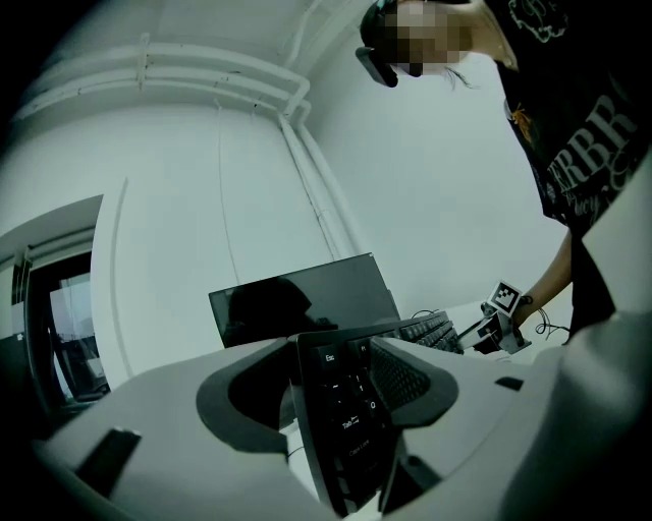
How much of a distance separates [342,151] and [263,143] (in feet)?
2.035

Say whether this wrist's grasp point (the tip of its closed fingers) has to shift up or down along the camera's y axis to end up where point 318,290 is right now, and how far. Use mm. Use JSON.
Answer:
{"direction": "down", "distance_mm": 34}

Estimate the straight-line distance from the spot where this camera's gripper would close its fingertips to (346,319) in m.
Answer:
0.396

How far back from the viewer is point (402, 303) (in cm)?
100.1

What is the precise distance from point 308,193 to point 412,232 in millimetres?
710

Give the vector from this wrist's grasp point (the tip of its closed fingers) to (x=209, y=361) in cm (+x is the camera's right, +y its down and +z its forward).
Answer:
(-7.0, -0.1, -5.0)

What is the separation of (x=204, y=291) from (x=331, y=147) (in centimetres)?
139.2

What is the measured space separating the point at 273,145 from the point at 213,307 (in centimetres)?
122.6

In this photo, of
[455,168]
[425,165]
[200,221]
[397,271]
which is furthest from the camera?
[397,271]

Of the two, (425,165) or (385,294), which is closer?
(385,294)

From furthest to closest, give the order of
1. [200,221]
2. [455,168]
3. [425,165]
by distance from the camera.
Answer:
1. [425,165]
2. [455,168]
3. [200,221]

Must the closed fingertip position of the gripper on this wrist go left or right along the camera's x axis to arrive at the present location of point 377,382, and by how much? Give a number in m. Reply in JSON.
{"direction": "right", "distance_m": 0.029}

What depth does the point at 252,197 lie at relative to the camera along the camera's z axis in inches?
28.09

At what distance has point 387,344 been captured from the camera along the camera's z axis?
96 mm

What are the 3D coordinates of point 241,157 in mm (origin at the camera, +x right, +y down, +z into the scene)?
(-532, -645, 762)

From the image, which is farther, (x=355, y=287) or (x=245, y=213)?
(x=245, y=213)

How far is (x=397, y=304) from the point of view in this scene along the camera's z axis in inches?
40.41

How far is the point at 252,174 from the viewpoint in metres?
0.765

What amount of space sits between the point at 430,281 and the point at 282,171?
1.191 m

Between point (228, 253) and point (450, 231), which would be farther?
point (450, 231)

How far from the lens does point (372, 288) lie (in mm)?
596

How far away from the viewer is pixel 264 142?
36.43 inches

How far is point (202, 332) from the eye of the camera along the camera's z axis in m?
0.402

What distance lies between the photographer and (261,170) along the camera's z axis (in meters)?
0.816

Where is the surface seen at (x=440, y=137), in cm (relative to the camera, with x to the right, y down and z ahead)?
(64.1, -71.4, 61.9)

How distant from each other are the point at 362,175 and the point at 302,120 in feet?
3.248

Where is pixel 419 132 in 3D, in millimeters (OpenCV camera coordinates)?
(550, -789, 690)
